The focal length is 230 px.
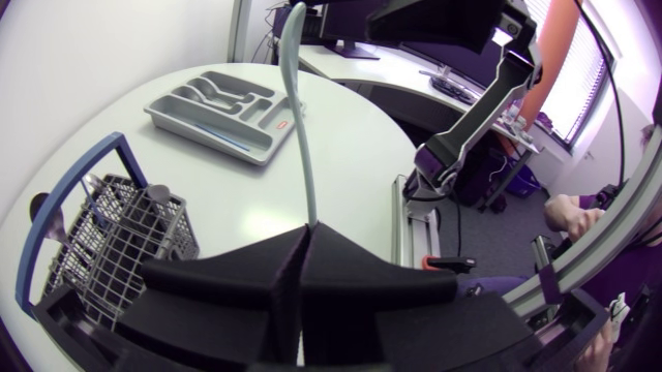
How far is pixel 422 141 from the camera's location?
2135 millimetres

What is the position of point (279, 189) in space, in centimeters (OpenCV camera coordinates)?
(-7.9, 4.0, 44.4)

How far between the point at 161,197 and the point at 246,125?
301 mm

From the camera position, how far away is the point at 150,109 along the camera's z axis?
0.443 m

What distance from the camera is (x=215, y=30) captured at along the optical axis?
948mm

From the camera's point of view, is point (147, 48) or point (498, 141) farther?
point (498, 141)

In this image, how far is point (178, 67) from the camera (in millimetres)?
816

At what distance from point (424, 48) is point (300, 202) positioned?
154.4 cm

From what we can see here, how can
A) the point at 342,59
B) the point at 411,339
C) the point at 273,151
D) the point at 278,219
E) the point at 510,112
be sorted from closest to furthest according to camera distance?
1. the point at 411,339
2. the point at 278,219
3. the point at 273,151
4. the point at 342,59
5. the point at 510,112

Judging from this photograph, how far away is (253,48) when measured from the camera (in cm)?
133.5

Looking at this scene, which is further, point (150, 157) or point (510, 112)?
point (510, 112)

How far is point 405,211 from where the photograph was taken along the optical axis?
1.387 feet

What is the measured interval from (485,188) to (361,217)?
61.92 inches

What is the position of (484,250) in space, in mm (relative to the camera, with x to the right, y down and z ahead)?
(1199, 602, 1340)

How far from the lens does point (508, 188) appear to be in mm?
1881

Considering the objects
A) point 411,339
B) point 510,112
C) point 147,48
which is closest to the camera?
point 411,339

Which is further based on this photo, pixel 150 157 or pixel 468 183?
pixel 468 183

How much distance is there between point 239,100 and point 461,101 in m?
1.325

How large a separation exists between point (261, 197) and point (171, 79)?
0.629m

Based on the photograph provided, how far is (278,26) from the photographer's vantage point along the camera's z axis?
1219 mm

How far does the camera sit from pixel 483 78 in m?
1.364

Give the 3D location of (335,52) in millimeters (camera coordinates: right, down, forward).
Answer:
(86, -696, 1278)

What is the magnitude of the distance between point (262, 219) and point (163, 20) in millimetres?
835
